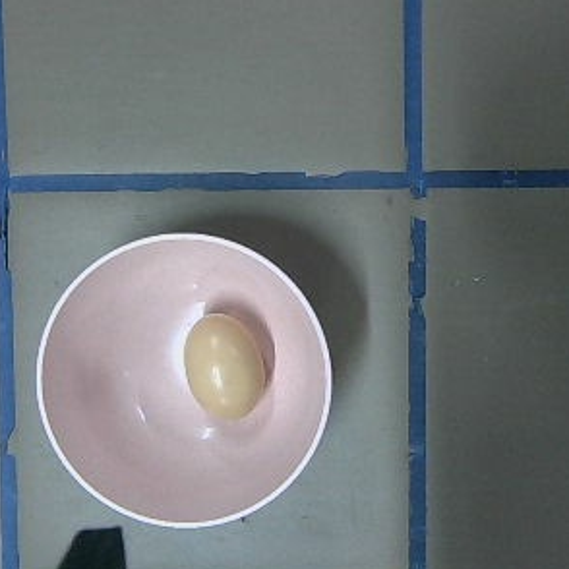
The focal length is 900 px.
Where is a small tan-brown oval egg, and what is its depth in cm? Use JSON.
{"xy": [225, 368], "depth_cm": 48.3}
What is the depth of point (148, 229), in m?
0.519
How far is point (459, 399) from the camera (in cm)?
51.5
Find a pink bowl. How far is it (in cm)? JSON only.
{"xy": [130, 432], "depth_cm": 49.4}
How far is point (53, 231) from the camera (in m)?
0.521
